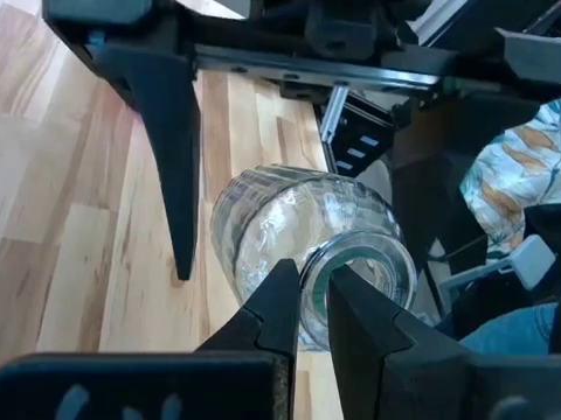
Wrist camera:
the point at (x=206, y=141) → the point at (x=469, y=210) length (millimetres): 2078
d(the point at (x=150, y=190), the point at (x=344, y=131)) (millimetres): 503
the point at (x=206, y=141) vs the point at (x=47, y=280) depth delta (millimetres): 201
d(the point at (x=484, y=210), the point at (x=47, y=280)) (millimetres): 2143
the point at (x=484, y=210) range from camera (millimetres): 2024
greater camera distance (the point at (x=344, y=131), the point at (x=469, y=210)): point at (x=469, y=210)
